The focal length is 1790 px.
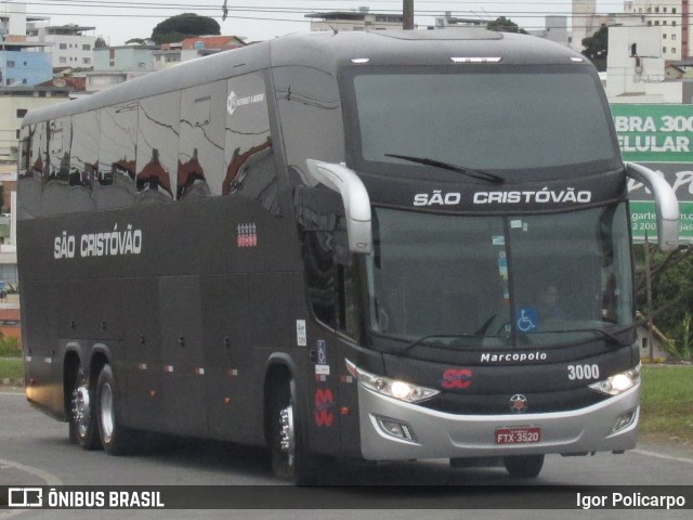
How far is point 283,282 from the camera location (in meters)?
15.7

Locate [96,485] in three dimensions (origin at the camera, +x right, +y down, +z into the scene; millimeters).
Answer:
(-2318, 2096, 16656)

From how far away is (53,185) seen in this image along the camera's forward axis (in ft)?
74.8

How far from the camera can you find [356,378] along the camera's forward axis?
14.2m

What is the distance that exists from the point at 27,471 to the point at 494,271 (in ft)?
20.2

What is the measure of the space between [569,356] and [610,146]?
1875mm

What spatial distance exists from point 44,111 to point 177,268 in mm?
5984

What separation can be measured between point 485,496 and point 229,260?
13.1 ft

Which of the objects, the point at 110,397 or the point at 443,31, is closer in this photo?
the point at 443,31

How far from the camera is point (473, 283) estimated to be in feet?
46.4

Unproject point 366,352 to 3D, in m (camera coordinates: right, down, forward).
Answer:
(0.16, 0.73, 14.07)

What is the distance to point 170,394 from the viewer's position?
19000 millimetres

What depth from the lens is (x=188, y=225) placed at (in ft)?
59.5

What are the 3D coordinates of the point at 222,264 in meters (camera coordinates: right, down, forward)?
(-1.19, 0.05, 17.25)

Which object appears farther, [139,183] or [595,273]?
[139,183]

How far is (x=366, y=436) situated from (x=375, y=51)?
3246 mm

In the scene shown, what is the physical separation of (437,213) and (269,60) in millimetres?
2889

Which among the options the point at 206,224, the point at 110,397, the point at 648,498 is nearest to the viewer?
the point at 648,498

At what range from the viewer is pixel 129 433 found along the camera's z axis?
2089cm

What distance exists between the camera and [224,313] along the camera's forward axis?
17.3 m

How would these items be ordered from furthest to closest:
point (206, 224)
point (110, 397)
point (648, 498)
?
1. point (110, 397)
2. point (206, 224)
3. point (648, 498)

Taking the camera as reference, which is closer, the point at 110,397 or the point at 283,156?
the point at 283,156

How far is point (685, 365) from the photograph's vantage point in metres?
33.2
